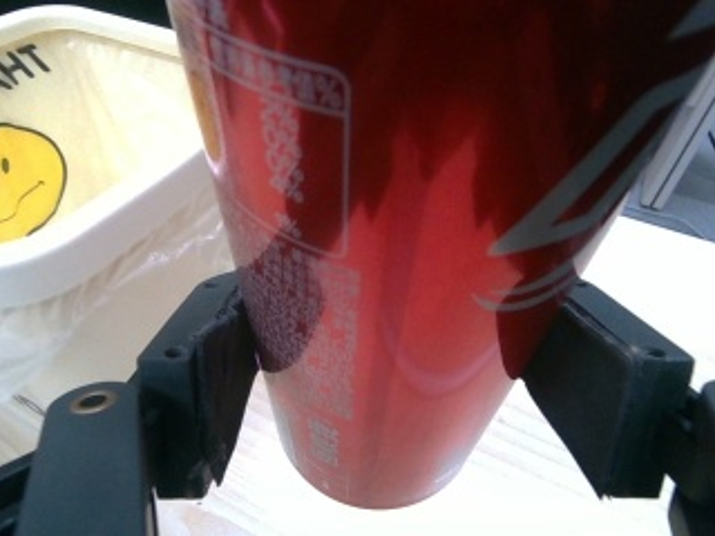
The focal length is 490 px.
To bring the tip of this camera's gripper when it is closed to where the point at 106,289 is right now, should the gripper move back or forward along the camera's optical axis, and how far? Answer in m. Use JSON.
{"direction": "forward", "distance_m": 0.040}

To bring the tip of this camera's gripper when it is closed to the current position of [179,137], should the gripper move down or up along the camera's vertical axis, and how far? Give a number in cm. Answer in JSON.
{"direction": "up", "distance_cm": 7.9}

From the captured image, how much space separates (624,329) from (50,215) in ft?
1.031

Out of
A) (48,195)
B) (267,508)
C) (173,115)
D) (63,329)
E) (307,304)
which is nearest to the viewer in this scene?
(307,304)

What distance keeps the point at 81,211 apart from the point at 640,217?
1.682 m

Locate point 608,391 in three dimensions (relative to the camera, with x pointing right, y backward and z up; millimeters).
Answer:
(38, -74, -19)

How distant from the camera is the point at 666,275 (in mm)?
357

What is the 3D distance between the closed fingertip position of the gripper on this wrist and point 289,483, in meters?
0.159

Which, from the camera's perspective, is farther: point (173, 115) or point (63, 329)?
point (173, 115)

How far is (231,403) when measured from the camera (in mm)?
84

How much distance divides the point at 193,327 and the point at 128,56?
0.234 metres

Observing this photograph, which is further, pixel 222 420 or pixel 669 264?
pixel 669 264

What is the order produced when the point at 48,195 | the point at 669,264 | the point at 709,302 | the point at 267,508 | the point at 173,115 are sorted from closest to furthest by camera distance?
the point at 267,508 < the point at 173,115 < the point at 48,195 < the point at 709,302 < the point at 669,264

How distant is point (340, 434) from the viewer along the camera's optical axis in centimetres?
8.4

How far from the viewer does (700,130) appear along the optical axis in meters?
1.378

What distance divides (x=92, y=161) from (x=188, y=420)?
284 mm

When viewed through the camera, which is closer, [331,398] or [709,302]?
[331,398]

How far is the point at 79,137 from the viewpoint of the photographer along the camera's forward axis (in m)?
0.287

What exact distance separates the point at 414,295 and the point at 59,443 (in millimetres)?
45

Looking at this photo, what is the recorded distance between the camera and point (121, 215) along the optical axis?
0.477 ft

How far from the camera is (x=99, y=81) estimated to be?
270 mm

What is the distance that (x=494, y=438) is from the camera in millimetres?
256

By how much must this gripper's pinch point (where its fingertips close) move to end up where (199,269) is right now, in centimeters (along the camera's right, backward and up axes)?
(-6.9, -8.0, 0.6)

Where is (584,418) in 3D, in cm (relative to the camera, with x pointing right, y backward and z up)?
(3.7, -8.0, -2.5)

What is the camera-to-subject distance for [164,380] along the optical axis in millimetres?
68

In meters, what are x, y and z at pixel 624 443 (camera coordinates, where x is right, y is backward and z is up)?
(0.039, -0.073, -0.026)

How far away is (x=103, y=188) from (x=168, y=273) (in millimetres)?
176
